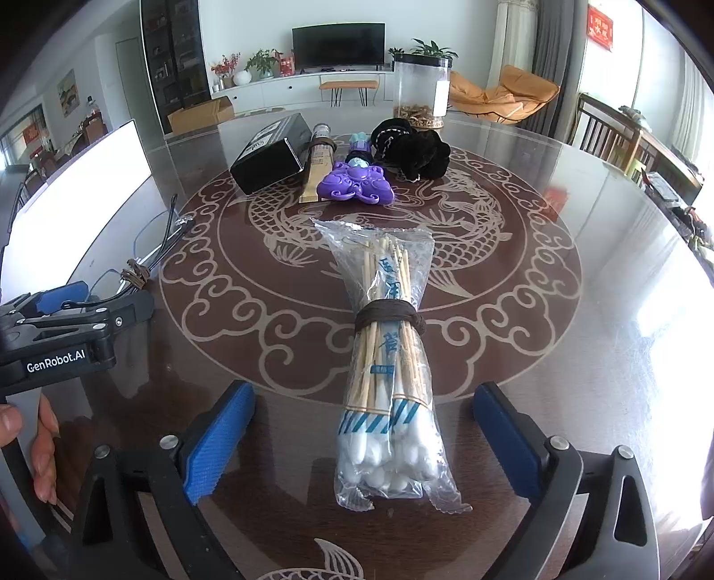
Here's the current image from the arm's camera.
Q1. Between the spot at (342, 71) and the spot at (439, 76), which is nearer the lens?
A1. The spot at (439, 76).

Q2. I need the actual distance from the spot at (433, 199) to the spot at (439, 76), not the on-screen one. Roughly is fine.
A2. About 257 mm.

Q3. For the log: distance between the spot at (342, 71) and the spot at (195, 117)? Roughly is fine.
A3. About 1539 mm.

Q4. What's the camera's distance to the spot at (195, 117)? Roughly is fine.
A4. About 1903 mm.

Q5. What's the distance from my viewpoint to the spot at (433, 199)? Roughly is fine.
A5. About 215 mm.

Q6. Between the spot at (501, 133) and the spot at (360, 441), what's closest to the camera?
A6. The spot at (360, 441).

